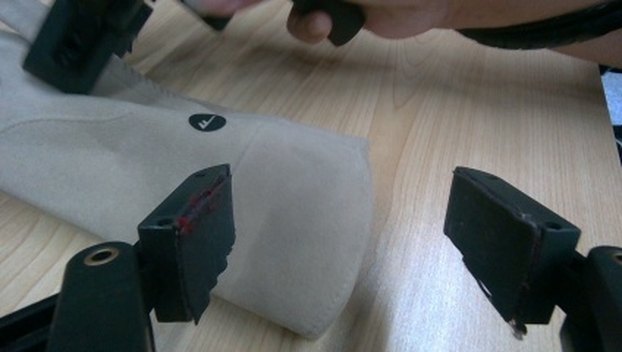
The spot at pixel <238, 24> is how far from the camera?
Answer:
Around 23.6 cm.
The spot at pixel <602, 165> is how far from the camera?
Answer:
Around 17.6 cm.
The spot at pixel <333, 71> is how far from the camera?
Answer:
Around 21.0 cm.
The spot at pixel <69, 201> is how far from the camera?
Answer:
Around 11.2 cm.
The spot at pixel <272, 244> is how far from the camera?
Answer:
Around 11.3 cm.
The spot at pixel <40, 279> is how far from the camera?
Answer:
Around 12.5 cm.
